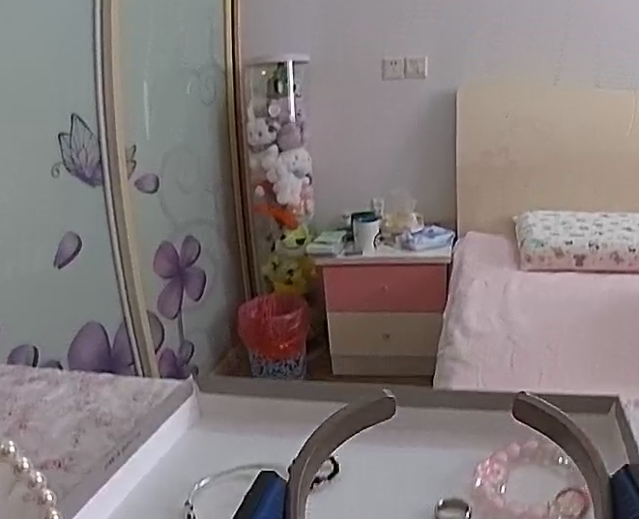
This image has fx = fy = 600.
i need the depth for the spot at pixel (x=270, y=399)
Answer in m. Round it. 0.45 metres.
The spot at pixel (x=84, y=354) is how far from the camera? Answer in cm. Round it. 153 centimetres.
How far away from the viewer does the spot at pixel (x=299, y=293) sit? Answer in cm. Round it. 228 centimetres.
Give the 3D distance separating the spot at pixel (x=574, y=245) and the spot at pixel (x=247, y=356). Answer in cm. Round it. 133 centimetres.
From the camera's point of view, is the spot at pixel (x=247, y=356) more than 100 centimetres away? Yes.
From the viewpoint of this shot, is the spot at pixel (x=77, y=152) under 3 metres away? Yes.
